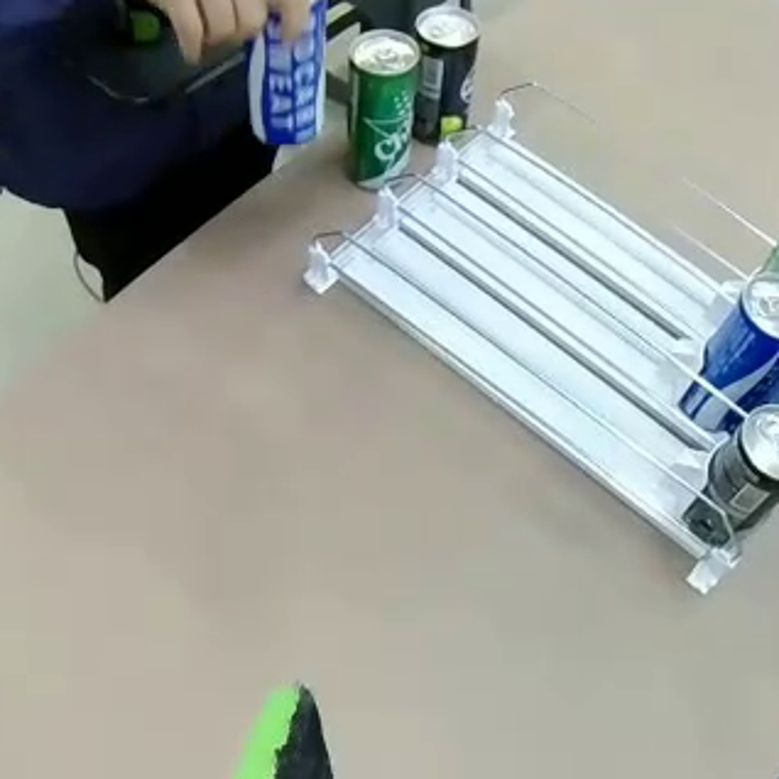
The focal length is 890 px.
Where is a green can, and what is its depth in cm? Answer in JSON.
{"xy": [380, 104], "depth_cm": 62.4}
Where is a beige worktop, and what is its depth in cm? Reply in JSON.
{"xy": [206, 540], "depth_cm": 57.0}
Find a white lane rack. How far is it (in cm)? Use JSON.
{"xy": [547, 292], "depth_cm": 68.5}
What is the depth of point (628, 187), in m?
0.756
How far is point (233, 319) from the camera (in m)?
0.642
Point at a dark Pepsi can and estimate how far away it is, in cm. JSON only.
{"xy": [444, 69], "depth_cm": 65.9}
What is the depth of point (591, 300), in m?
0.690
